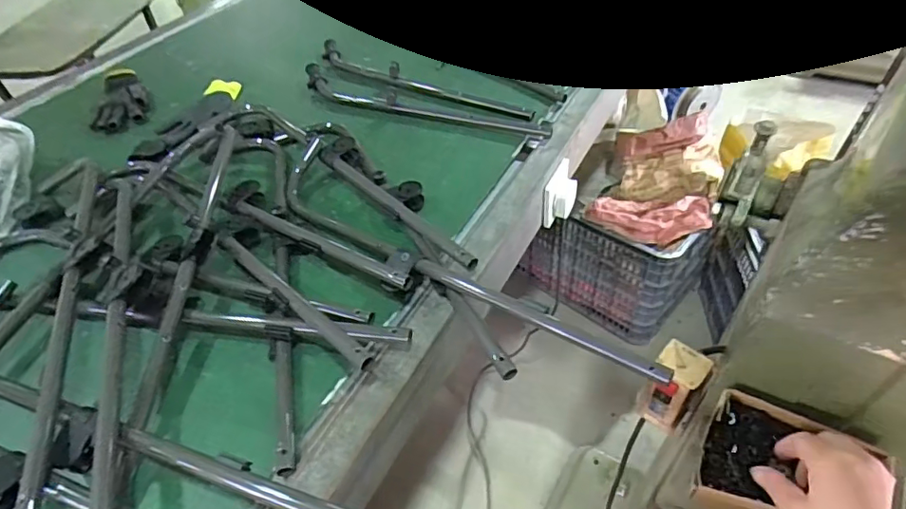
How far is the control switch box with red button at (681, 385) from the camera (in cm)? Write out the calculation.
Opposite edges: (692, 347), (659, 426)
Physical size ≈ 9.7 cm
Size in the image = √((692 − 659)² + (426 − 347)²) = 86 px
Focal length ≈ 530 px
Depth = focal length × physical size / size in the image = 530 × 9.7 / 86 = 59.8 cm
